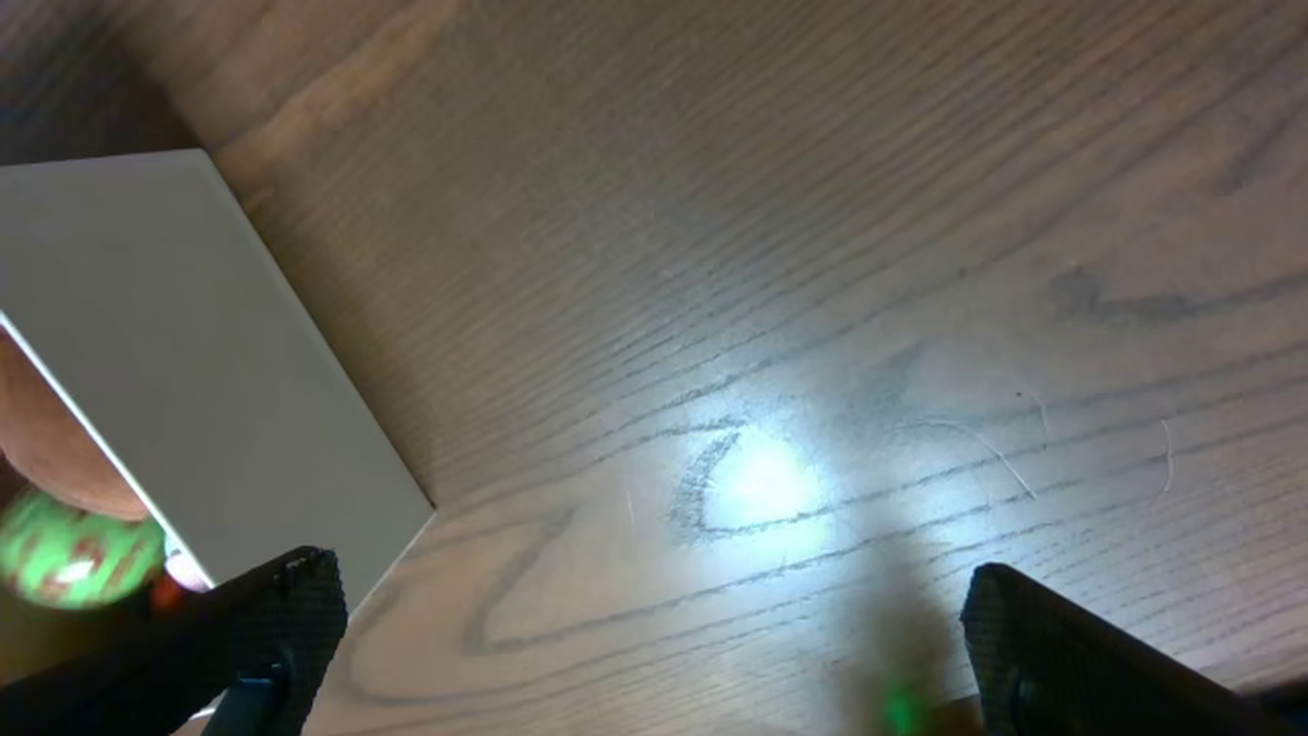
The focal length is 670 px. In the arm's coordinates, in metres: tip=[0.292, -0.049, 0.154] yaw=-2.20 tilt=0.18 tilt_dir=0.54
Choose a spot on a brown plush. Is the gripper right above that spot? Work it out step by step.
Brown plush: pixel (48, 446)
Spot straight below the gripper: (723, 302)
Offset right in the image: about -0.216 m
Offset up in the image: about -0.037 m
Image right, in the arm's axes = (cos(yaw), sin(yaw)) = (cos(-2.20), sin(-2.20)) = (-0.589, -0.808)
Image up, in the arm's axes = (-sin(yaw), cos(yaw)) = (0.808, -0.589)
Move = offset right * image right + offset up * image up = -0.216 * (-0.589, -0.808) + (-0.037) * (0.808, -0.589) = (0.097, 0.196) m
Target = tip + move = (0.292, -0.049) + (0.097, 0.196) = (0.389, 0.147) m
Distance to move = sqrt(0.097^2 + 0.196^2) = 0.219 m
Lined up (within 0.02 m)? 0.219 >= 0.02, so no
